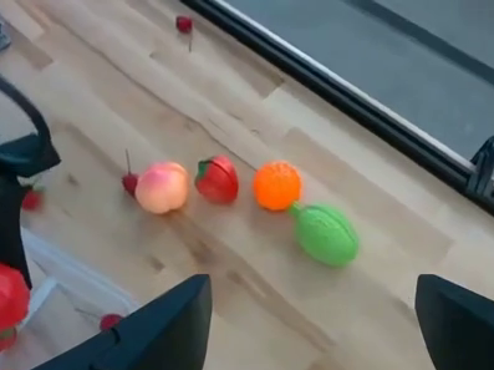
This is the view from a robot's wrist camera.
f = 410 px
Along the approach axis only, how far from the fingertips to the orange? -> 30.7 centimetres
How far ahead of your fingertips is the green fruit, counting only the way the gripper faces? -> 26.3 centimetres
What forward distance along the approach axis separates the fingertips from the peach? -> 29.5 centimetres
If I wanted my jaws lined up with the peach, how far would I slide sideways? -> 13.6 centimetres left
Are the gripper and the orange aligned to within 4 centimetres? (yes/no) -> no
